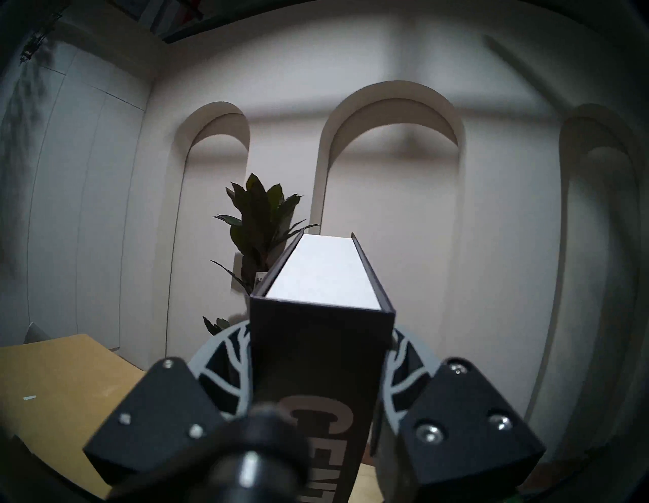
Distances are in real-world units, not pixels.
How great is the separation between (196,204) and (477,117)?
6.608 feet

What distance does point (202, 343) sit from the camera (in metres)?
1.879

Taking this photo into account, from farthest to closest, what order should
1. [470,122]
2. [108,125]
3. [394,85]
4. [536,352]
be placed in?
1. [108,125]
2. [394,85]
3. [470,122]
4. [536,352]

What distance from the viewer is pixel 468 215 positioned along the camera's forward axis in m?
1.151

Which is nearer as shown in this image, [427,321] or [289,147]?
[427,321]

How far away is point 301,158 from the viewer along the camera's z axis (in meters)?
1.453

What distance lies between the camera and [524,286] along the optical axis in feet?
3.434

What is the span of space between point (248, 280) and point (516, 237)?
4.507 feet

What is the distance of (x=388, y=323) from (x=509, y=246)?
1333 mm

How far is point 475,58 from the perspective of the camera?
3.734 feet

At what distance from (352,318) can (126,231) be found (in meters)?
2.536

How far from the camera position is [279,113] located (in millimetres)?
1519

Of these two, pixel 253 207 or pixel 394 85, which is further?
pixel 394 85

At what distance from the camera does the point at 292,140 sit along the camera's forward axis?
147.9 centimetres

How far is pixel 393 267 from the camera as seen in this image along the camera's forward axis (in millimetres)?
1438

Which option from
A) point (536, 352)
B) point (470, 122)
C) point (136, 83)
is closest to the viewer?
point (536, 352)

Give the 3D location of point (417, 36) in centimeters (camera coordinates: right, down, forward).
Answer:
(59.1, -126.8, 124.8)

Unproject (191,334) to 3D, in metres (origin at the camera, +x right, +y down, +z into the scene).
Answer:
(-1.041, 0.690, 1.925)

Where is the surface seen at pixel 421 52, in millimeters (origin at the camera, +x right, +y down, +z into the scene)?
(595, -1138, 1242)

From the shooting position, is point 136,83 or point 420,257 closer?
point 420,257

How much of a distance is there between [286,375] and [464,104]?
155.9 cm

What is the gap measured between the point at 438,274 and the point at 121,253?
8.158 ft

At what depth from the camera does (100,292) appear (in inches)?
71.03
